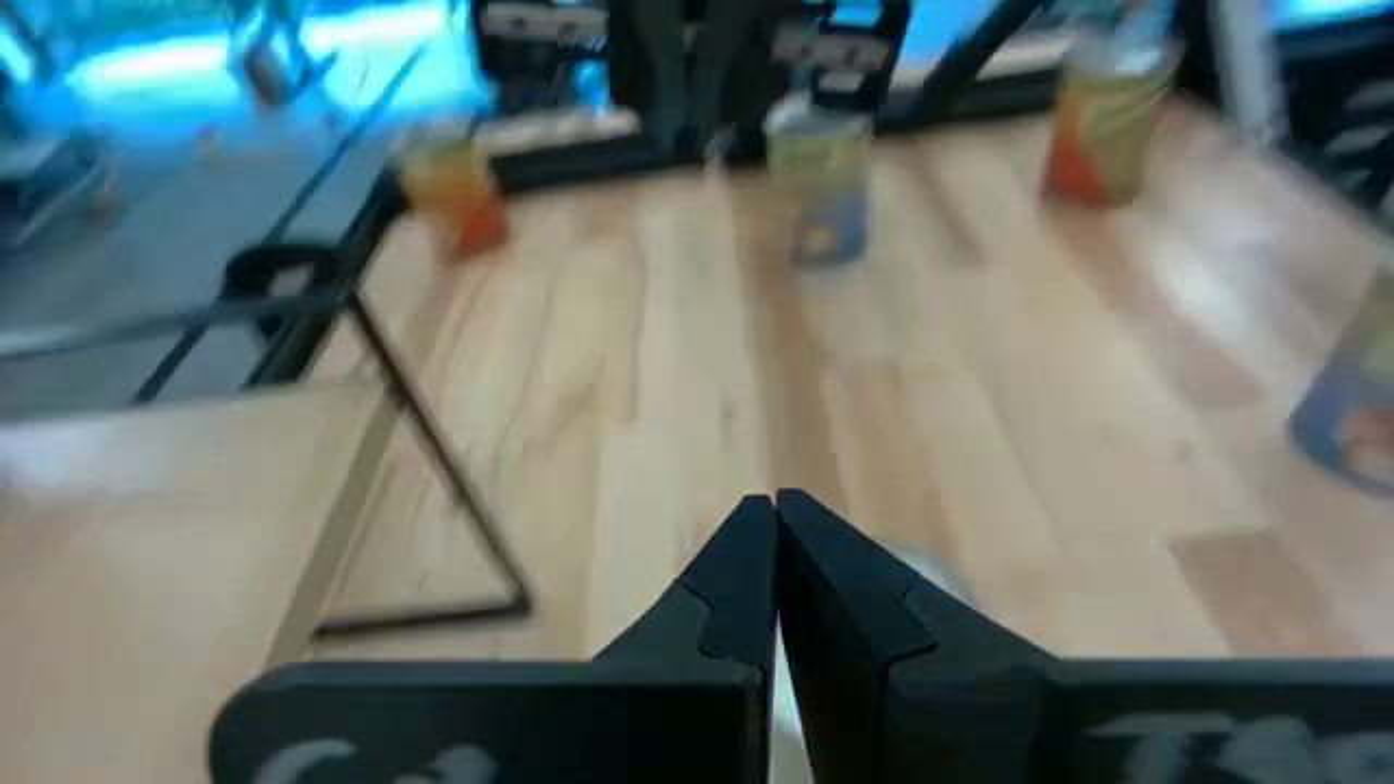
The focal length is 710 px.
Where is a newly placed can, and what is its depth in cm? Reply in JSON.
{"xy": [820, 140], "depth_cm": 44.1}
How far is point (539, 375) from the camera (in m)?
0.46
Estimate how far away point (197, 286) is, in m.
2.36
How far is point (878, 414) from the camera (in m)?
0.39
